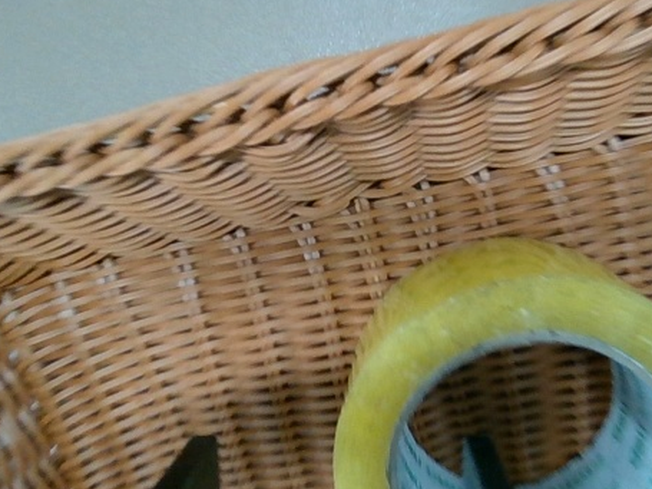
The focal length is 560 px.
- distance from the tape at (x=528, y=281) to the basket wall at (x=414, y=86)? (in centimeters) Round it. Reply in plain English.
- As the crow flies, the tape at (x=528, y=281) to the basket wall at (x=414, y=86) is 6 cm.
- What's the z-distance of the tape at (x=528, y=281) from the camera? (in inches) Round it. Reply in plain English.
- Along the camera's viewing axis, the tape at (x=528, y=281) is 5 in out.
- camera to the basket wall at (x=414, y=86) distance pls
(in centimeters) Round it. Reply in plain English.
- The basket wall at (x=414, y=86) appears at a camera distance of 13 cm.
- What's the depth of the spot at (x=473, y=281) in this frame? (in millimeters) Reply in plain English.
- The distance between the lens and the spot at (x=473, y=281) is 143 mm.
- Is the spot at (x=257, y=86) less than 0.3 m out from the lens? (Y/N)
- Y
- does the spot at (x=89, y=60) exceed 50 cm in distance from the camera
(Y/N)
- N
